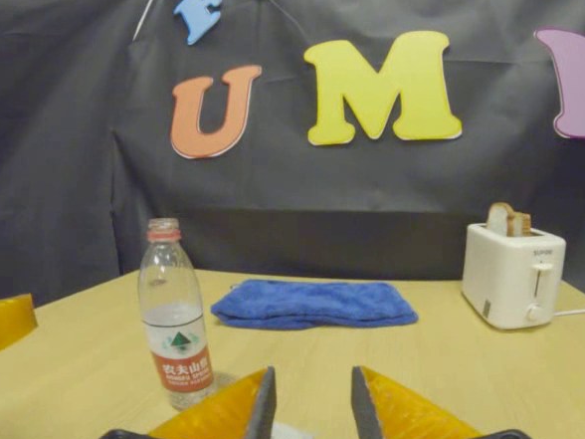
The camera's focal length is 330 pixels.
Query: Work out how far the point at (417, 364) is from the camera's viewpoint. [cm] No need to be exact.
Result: 37 cm
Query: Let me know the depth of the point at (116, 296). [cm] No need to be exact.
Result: 71 cm
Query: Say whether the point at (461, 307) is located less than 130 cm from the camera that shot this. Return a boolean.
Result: true
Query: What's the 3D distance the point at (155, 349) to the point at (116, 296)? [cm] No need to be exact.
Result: 54 cm
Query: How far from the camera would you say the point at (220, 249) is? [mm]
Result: 972 mm
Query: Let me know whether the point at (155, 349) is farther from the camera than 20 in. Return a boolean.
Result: false
